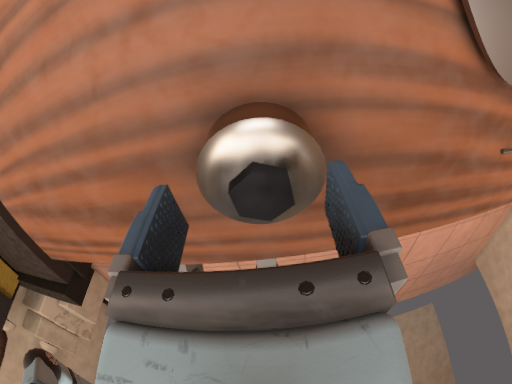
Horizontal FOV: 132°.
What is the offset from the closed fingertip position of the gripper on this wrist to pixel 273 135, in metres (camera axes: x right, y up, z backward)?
(0.015, 0.038, -0.003)

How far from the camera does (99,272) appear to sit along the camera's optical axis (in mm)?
2015

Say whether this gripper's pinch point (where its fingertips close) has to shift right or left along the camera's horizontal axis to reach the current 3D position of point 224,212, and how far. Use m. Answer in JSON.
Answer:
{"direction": "left", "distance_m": 0.022}

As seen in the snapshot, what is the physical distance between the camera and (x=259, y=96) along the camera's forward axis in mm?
157

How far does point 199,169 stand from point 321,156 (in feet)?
0.288

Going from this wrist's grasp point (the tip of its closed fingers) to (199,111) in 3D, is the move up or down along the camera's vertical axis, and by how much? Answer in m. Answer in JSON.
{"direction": "up", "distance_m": 0.067}

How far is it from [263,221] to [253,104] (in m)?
0.094

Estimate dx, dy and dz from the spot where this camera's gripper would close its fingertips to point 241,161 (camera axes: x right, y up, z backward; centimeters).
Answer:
(-0.6, 2.3, -1.3)

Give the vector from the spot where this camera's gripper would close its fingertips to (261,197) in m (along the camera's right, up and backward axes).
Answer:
(0.007, 0.000, -0.015)

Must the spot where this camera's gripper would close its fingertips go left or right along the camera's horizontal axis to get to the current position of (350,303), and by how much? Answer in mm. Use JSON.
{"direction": "right", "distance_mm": 30}

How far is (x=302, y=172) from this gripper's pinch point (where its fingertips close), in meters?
0.044

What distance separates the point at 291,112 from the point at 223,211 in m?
0.094

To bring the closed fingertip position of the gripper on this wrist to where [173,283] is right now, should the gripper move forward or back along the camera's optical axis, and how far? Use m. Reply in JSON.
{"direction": "back", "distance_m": 0.066}

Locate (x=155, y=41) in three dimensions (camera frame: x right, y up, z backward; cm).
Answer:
(-7.3, 11.0, -12.4)

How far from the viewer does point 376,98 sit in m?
0.154

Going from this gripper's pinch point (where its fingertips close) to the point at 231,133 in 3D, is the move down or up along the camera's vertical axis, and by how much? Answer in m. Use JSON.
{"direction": "up", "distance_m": 0.040}

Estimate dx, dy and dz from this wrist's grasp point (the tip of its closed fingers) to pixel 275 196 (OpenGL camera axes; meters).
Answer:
(0.017, 0.000, -0.014)

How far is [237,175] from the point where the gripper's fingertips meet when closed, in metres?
0.026

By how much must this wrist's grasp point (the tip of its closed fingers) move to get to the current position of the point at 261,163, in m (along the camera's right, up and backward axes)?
(0.007, 0.022, -0.014)

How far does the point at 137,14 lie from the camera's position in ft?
0.352
